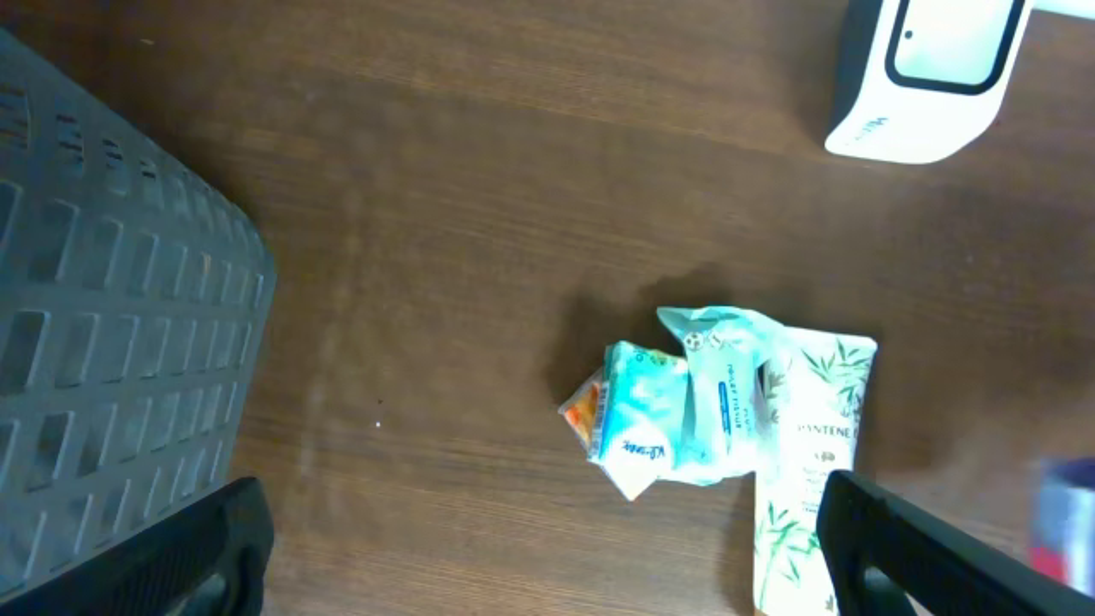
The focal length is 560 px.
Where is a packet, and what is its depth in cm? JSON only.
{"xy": [724, 334], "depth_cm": 35.4}
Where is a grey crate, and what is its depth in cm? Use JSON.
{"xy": [139, 264], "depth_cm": 22.8}
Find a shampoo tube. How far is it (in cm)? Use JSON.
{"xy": [815, 370], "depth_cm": 37.0}
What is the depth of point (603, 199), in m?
0.40
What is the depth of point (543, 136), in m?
0.40
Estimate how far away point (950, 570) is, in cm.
6.5
